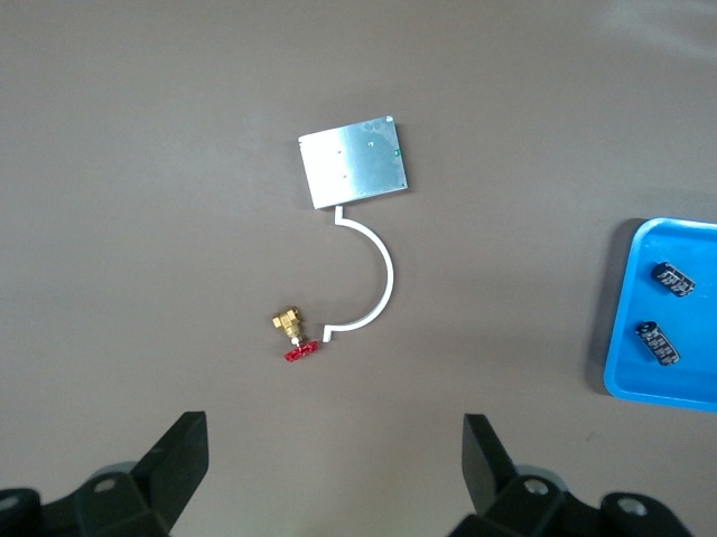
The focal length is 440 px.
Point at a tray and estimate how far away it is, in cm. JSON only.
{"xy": [623, 370], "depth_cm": 64.4}
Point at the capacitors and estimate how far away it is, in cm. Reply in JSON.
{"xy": [673, 278], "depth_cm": 59.6}
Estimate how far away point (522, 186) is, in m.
0.62
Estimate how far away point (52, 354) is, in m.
0.68
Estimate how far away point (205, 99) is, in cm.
61.9
